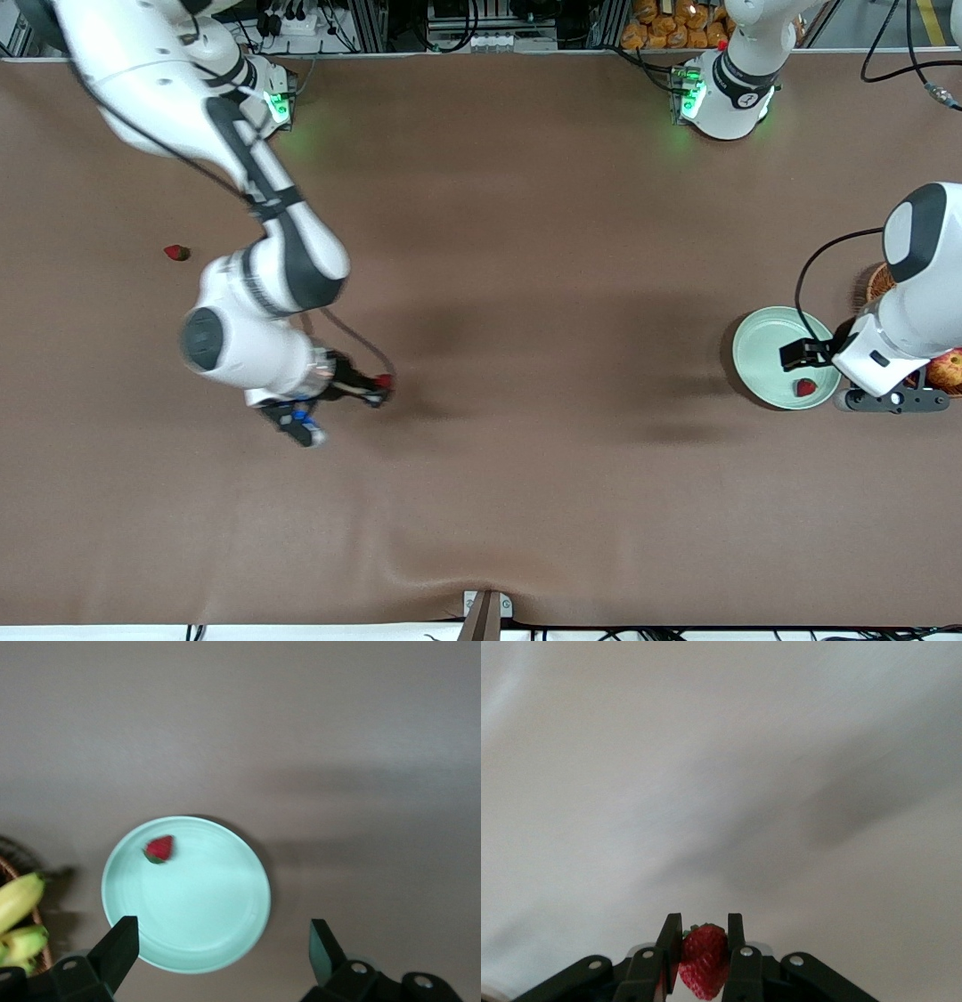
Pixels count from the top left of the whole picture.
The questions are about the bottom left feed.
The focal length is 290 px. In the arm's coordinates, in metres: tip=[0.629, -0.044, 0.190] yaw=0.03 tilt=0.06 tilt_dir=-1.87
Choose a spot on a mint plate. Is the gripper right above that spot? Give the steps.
Mint plate: at (225, 934)
Where the gripper would land: (237, 854)
Error right in the image ≈ -0.017 m
Error up in the image ≈ -0.106 m
Image right, in the arm's axes = (cos(yaw), sin(yaw)) = (cos(0.03), sin(0.03)) = (1.000, 0.030)
Image up, in the arm's axes = (-sin(yaw), cos(yaw)) = (-0.030, 1.000)
Move = error right × image right + error up × image up = -0.017 × (1.000, 0.030) + (-0.106) × (-0.030, 1.000) = (-0.014, -0.107) m
New position = tip + move = (0.629, -0.044) + (-0.014, -0.107) = (0.615, -0.151) m
Length of the move = √((-0.014)² + (-0.107)²) = 0.108 m
Lined up (within 0.02 m)? 0.108 ≥ 0.02, so no
